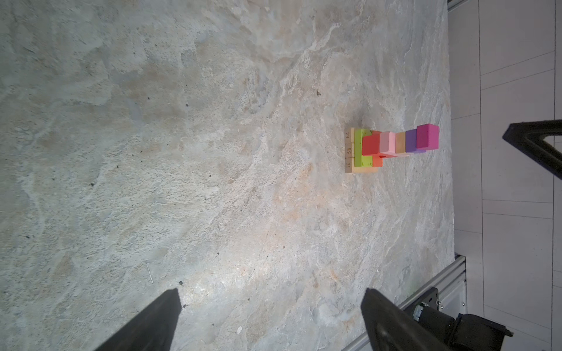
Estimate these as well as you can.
To pick up the magenta cube at (427, 137), how wide is it across, in cm? Answer: roughly 3.0 cm
